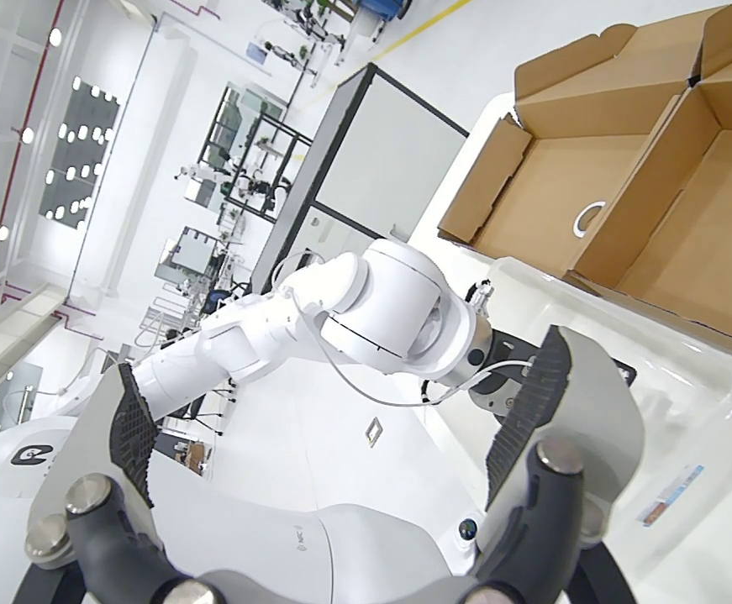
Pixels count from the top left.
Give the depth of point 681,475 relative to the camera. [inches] Point 681,475 appears at a camera distance of 10.4 in.
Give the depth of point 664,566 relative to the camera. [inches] Point 664,566 appears at a camera distance of 12.0 in.
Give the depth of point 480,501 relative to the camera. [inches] Point 480,501 appears at a camera distance of 19.3 in.
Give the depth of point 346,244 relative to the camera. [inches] Point 346,244 appears at a camera distance of 42.9 in.
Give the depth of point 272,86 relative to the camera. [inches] Point 272,86 appears at a camera distance of 208.1 in.
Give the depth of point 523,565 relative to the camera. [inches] Point 523,565 appears at a camera distance of 2.3 in.
